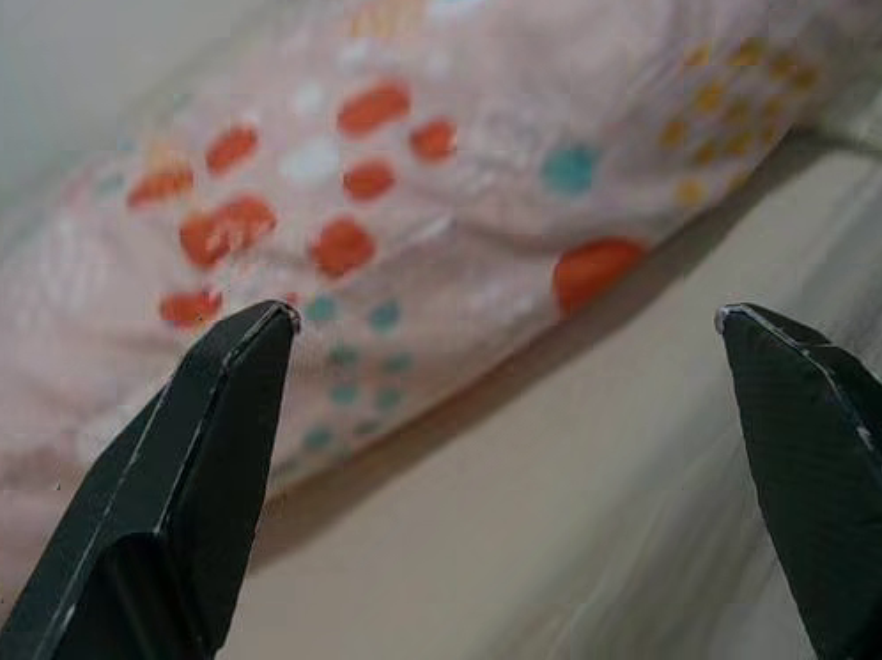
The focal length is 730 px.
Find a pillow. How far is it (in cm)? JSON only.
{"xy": [569, 57], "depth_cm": 35.4}
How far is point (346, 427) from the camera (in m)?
0.358
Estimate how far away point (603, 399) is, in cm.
38.1
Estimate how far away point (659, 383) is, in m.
0.376
